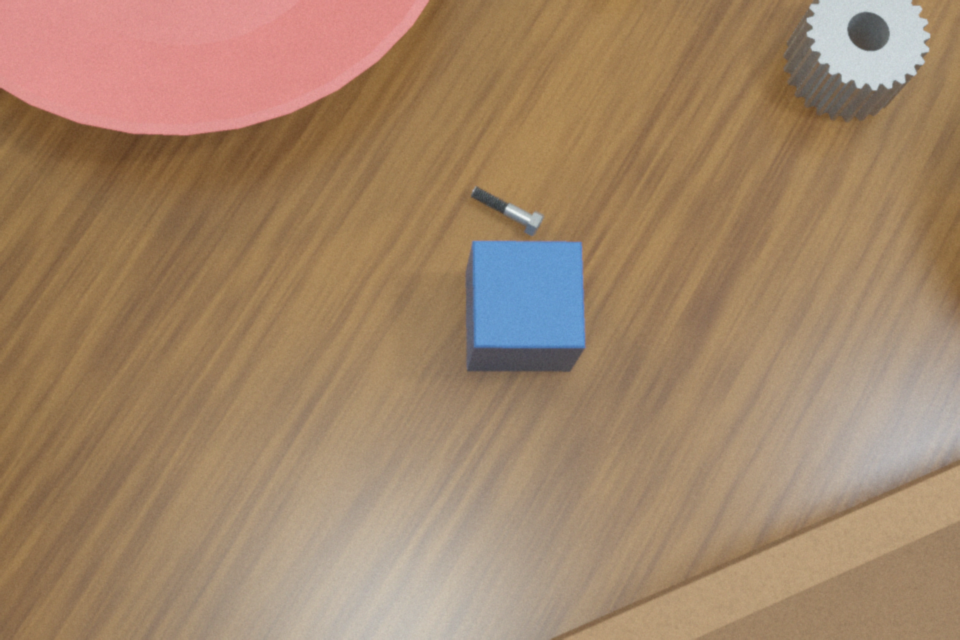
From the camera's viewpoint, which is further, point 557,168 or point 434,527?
point 557,168

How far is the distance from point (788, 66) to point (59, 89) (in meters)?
0.20

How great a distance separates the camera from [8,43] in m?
0.38

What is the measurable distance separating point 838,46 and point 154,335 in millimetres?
203

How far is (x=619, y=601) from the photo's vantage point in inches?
14.52

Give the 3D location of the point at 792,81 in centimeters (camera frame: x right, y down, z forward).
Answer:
(9.1, -6.9, 40.8)

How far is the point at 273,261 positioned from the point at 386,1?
0.256ft

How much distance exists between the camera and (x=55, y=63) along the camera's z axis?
0.38m

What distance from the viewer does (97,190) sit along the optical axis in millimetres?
387

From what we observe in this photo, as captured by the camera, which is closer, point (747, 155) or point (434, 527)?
point (434, 527)

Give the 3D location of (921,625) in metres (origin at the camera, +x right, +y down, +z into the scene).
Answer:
(0.116, 0.080, 0.370)

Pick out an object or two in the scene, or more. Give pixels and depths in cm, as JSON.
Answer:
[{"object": "gear", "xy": [851, 69], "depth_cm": 38.8}]

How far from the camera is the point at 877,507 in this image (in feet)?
1.00

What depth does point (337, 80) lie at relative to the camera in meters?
0.38

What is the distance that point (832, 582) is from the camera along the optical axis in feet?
1.22

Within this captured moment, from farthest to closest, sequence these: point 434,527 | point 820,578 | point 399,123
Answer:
1. point 399,123
2. point 434,527
3. point 820,578

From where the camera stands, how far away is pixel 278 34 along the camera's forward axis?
1.296 feet

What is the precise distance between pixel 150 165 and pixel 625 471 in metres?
0.15
